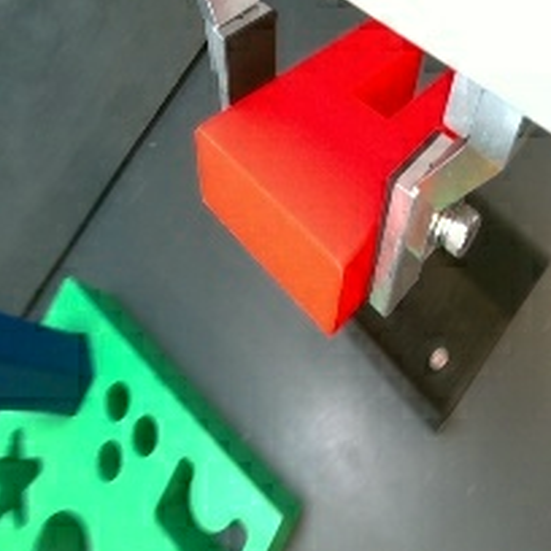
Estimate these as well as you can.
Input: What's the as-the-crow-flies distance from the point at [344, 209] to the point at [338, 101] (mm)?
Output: ~47 mm.
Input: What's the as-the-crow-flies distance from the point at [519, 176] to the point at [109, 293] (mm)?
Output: ~349 mm.
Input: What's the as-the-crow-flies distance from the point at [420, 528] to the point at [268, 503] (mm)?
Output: ~103 mm.
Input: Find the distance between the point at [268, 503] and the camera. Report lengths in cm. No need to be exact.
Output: ~26 cm.
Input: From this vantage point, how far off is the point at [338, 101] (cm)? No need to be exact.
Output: ~16 cm.
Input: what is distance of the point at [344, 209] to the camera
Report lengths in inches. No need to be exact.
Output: ~5 in.
